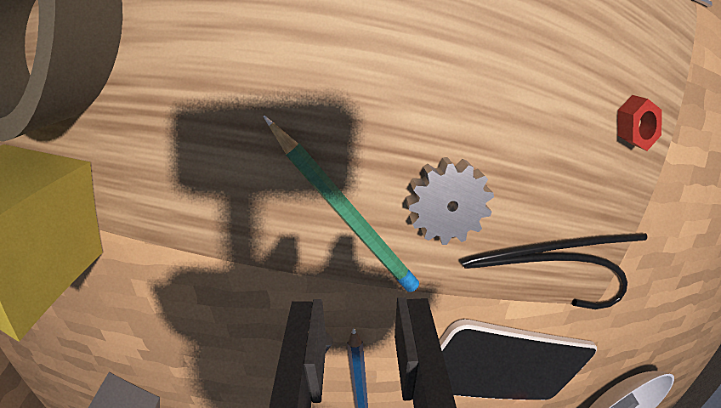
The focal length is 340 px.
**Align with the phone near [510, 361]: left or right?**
Right

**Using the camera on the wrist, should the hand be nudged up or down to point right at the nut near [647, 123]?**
Up

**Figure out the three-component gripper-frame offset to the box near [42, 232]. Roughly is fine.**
Left by 156 mm, then up by 2 mm, then forward by 37 mm

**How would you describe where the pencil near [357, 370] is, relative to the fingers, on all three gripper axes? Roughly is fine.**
Left by 1 mm, then down by 119 mm, then forward by 77 mm

